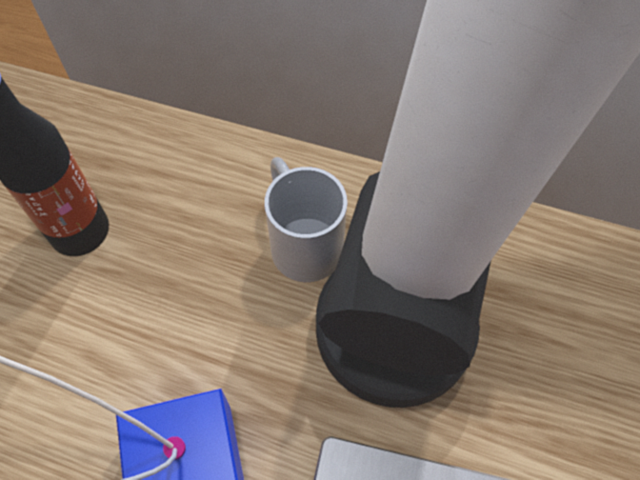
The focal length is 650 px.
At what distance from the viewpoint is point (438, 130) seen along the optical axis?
276 mm

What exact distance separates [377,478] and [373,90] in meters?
0.66

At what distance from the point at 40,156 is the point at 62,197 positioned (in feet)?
0.17

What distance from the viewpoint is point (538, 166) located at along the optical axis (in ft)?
0.92

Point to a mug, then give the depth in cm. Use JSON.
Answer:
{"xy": [305, 212], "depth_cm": 62.2}

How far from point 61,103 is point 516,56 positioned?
60.0cm

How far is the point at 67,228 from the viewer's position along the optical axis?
57.0 cm

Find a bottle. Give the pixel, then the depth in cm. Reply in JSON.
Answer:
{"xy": [30, 158], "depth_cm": 48.7}

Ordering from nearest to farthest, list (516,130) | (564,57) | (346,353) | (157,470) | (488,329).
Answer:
(564,57), (516,130), (157,470), (346,353), (488,329)

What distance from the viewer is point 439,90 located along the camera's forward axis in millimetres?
259

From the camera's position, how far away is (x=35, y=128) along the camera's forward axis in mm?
484

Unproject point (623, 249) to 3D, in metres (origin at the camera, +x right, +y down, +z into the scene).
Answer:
(0.282, 0.008, 0.623)

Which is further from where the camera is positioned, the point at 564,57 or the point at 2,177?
the point at 2,177

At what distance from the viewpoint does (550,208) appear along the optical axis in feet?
2.11

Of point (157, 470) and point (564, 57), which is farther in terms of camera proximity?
point (157, 470)

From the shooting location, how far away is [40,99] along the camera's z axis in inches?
27.76

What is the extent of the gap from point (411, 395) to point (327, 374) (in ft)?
0.26

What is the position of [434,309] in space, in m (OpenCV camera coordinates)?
(0.071, 0.043, 0.409)

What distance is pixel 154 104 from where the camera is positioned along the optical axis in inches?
27.64
